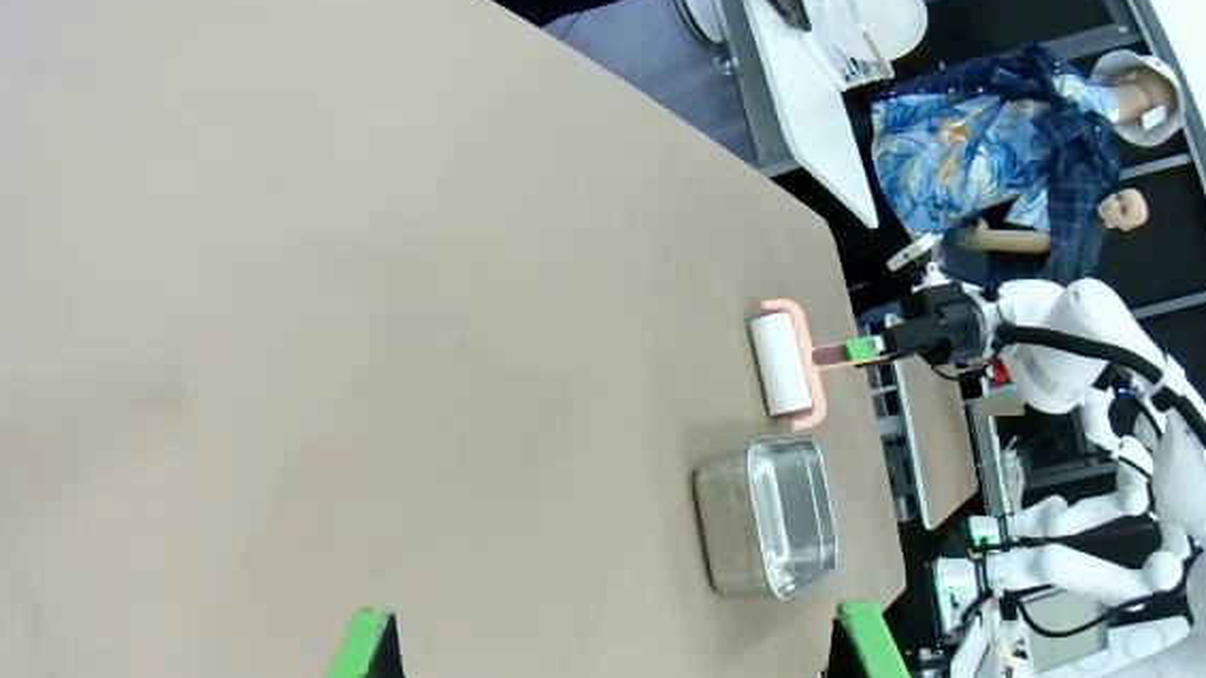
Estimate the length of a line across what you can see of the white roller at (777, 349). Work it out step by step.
Actual span ~ 10.1 cm
Edge pixels: (769, 314), (792, 411)
Span in pixels = sqrt((792 - 769)**2 + (411 - 314)**2) = 100 px
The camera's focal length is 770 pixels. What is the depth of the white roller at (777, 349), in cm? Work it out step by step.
Distance = focal length * actual span / span in pixels = 770 * 10.1 / 100 = 77.8 cm
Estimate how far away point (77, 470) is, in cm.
23.3
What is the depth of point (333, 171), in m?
0.367
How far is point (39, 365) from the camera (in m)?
0.226
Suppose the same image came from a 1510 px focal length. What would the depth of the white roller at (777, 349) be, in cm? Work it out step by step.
Distance = focal length * actual span / span in pixels = 1510 * 10.1 / 100 = 152.5 cm
